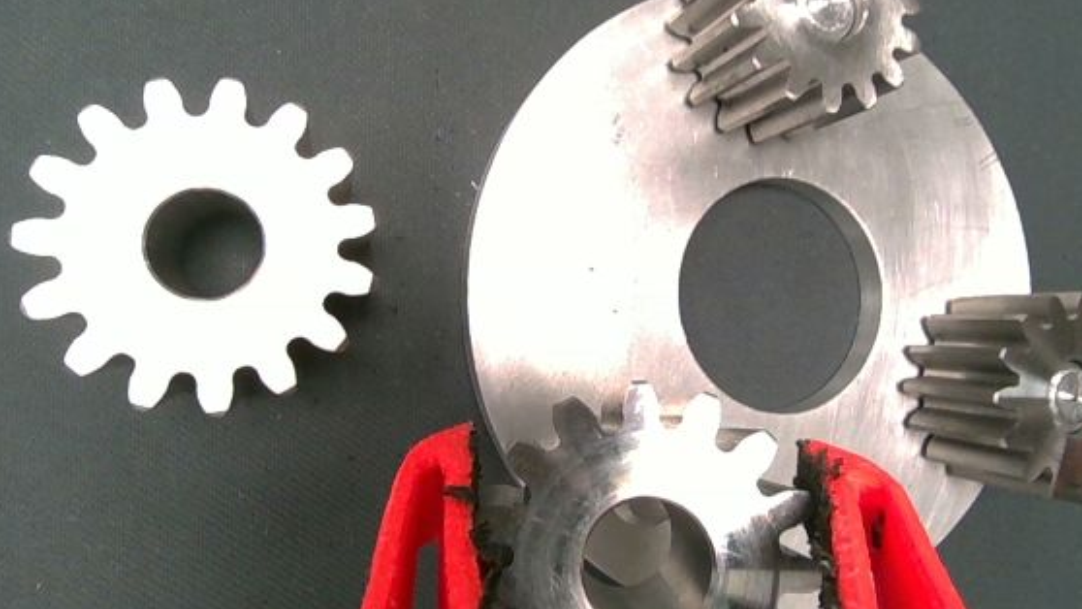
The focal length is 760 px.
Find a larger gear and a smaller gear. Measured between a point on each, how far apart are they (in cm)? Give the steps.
Larger gear: pixel (183, 156), depth ≈ 11.3 cm
Smaller gear: pixel (1026, 412), depth ≈ 14.8 cm
Gap across the image ≈ 15.5 cm
Depth gap = 14.8 - 11.3 = 3.5 cm
Total distance = sqrt(gap across the image^2 + depth gap^2) = sqrt(15.5^2 + 3.5^2) = 15.9 cm
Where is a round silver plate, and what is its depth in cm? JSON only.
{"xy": [605, 175], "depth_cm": 15.5}
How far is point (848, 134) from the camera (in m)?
0.171
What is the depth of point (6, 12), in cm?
13.5
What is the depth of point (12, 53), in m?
0.135
